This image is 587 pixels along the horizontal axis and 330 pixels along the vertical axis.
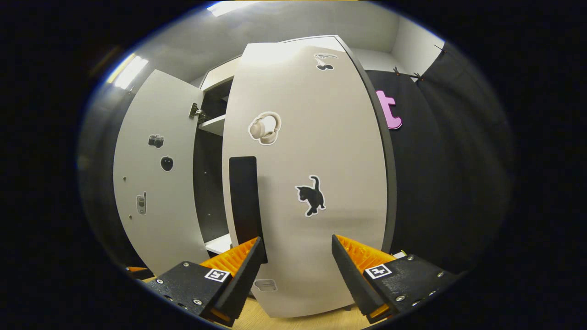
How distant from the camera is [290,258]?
201mm

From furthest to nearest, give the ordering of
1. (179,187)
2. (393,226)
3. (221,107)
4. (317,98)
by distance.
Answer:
(221,107), (179,187), (317,98), (393,226)

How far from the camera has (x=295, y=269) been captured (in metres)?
0.198

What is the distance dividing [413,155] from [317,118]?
69.4cm

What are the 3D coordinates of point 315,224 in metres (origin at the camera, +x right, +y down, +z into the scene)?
(0.031, 0.094, 0.200)

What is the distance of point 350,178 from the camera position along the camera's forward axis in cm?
19.8

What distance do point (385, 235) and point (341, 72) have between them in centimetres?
34.5

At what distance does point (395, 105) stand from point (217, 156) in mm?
971

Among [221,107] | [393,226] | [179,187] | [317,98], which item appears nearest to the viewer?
[393,226]

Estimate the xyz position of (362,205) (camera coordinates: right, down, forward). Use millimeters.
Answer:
(98, 60, 189)

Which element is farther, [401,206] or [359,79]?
[401,206]

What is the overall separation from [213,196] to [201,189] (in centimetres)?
7.1

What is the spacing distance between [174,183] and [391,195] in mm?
490

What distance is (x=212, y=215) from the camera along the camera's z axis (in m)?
0.443

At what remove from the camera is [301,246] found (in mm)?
200

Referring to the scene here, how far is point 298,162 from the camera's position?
0.706 feet

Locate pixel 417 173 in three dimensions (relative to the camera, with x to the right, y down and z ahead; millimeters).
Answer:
(643, 29, 565)

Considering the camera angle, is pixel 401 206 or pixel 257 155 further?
pixel 401 206

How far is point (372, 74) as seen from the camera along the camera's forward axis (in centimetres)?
68.6

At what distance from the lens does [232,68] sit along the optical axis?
35.9cm

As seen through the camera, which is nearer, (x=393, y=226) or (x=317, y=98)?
(x=393, y=226)

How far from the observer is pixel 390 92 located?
0.638 m

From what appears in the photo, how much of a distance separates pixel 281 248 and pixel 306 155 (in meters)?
0.175
